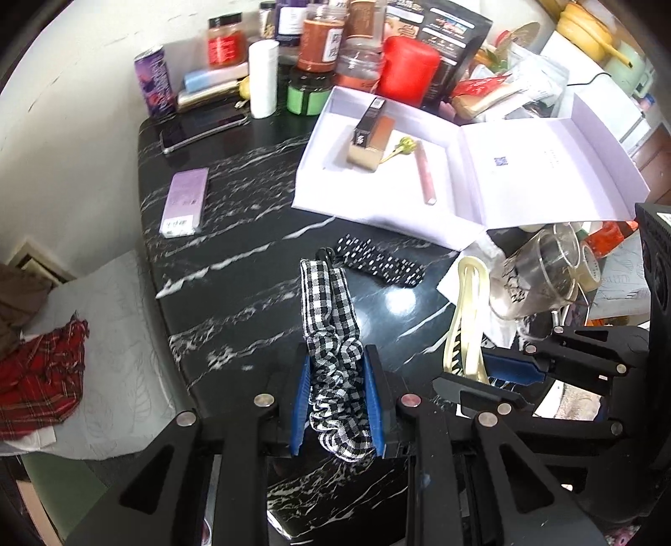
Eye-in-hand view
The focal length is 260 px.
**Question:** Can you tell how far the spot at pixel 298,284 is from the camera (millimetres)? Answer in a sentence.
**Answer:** In camera coordinates, the spot at pixel 298,284 has a depth of 257 millimetres.

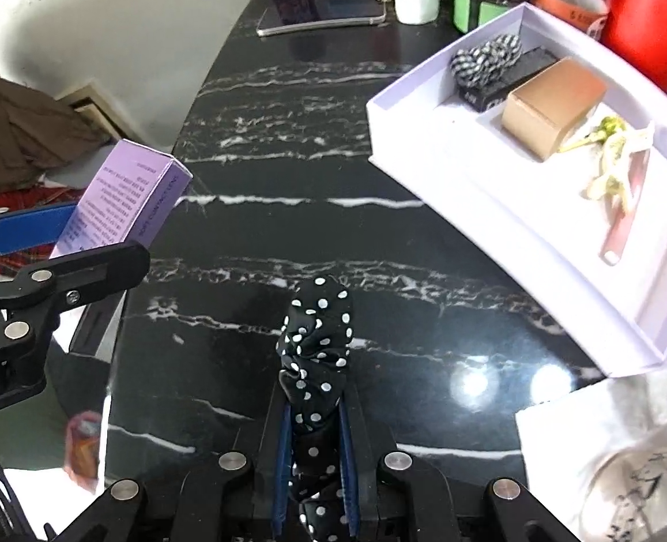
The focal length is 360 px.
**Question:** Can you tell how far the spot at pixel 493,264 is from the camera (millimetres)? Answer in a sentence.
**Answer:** In camera coordinates, the spot at pixel 493,264 has a depth of 206 millimetres.

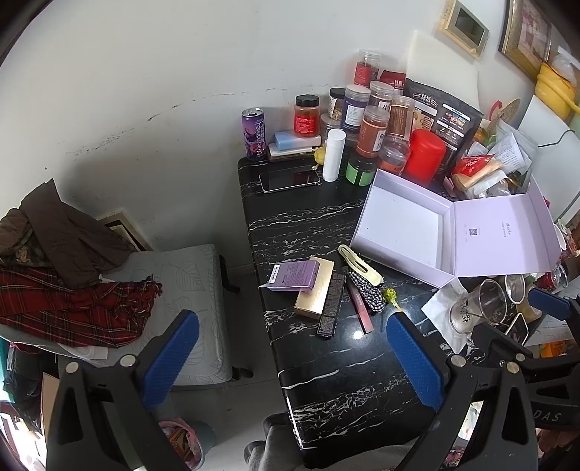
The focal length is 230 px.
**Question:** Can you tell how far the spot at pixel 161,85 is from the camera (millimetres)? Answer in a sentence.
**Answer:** In camera coordinates, the spot at pixel 161,85 has a depth of 388 millimetres.

